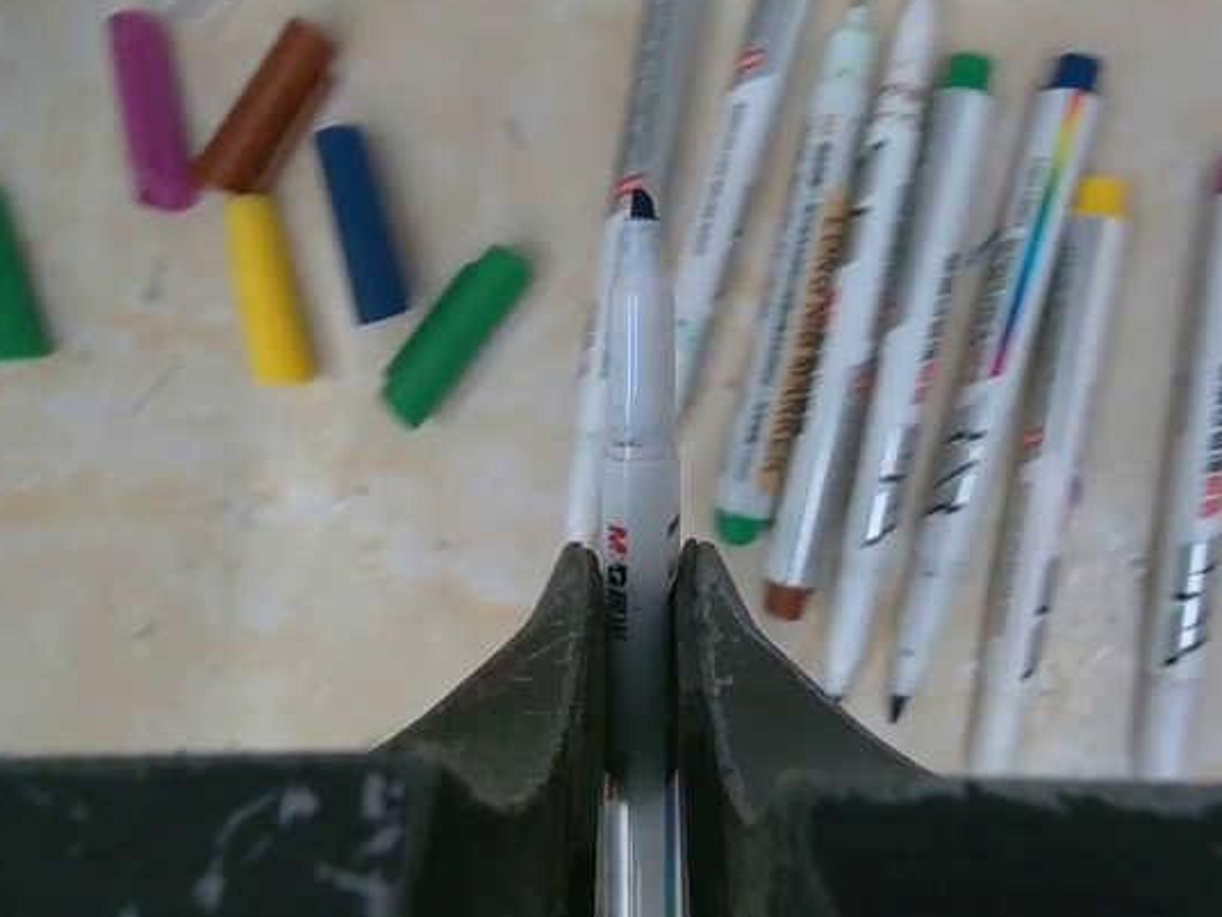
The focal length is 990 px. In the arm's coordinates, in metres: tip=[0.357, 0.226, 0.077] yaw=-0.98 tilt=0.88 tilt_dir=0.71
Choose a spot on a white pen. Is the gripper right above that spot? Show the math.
White pen: at (638, 378)
Where the gripper would land: (698, 527)
Gap right in the image ≈ 0.000 m
Gap up in the image ≈ 0.027 m
Image right, in the arm's axes = (cos(yaw), sin(yaw)) = (cos(-0.98), sin(-0.98)) = (0.557, -0.830)
Image up, in the arm's axes = (-sin(yaw), cos(yaw)) = (0.830, 0.557)
Move = gap right · image right + gap up · image up = 0.000 · (0.557, -0.830) + 0.027 · (0.830, 0.557) = (0.022, 0.015) m
Target = tip + move = (0.357, 0.226) + (0.022, 0.015) = (0.379, 0.241) m
Distance to move = √(0.022² + 0.015²) = 0.027 m
Lined up (within 0.02 m)? 0.027 ≥ 0.02, so no
